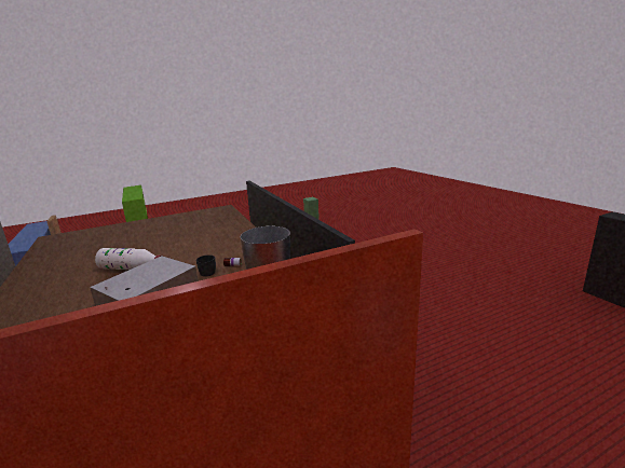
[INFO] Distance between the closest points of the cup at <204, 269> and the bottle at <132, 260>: 127 millimeters
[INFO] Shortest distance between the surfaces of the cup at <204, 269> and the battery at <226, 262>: 27 millimeters
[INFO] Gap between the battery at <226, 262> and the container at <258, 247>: 39 millimeters
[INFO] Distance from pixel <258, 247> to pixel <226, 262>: 191 millimeters
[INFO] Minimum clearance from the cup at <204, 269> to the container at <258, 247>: 91 millimeters
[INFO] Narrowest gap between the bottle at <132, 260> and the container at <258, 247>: 271 millimeters
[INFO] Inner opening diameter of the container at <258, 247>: 137 millimeters
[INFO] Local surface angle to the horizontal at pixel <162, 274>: 0 degrees
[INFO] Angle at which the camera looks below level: 21 degrees
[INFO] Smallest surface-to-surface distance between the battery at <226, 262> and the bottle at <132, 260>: 190 millimeters
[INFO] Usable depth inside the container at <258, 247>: 114 millimeters
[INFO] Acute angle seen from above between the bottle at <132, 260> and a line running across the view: 8 degrees
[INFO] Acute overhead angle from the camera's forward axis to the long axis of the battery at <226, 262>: 84 degrees
